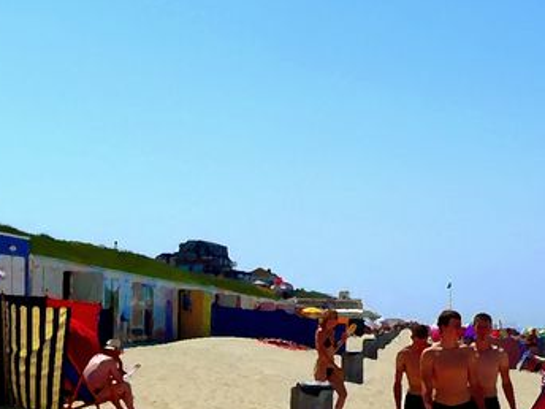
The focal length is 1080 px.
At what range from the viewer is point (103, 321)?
65.0 feet

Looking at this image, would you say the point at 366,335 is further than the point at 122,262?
Yes

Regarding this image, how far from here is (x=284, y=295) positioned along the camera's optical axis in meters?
75.9

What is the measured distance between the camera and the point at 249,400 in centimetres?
1653

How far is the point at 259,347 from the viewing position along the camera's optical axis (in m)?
33.6

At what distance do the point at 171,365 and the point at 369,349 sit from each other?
51.8 ft

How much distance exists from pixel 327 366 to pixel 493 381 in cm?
511

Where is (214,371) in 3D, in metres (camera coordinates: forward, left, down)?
(22.04, 1.17, 3.39)

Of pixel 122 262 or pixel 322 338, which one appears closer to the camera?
pixel 322 338

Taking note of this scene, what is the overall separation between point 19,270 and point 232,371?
5557 mm

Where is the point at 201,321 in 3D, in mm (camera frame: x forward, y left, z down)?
(37872, 2461, 4064)

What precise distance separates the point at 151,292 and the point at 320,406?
2312 centimetres

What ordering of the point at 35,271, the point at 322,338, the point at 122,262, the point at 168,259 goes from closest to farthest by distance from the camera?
the point at 322,338 → the point at 35,271 → the point at 122,262 → the point at 168,259

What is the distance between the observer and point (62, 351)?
483 inches

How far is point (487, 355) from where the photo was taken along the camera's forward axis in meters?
8.22

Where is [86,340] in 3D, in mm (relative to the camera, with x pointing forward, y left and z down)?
(13008, 2229, 1620)

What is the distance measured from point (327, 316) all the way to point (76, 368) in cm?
299

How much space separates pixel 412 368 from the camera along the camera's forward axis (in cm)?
856

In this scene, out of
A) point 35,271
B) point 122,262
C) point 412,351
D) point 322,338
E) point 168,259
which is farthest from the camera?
point 168,259

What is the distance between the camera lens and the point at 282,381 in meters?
22.0

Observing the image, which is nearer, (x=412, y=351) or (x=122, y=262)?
(x=412, y=351)

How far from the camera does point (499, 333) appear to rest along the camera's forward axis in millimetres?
35715

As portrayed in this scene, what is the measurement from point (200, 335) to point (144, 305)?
4.74 metres
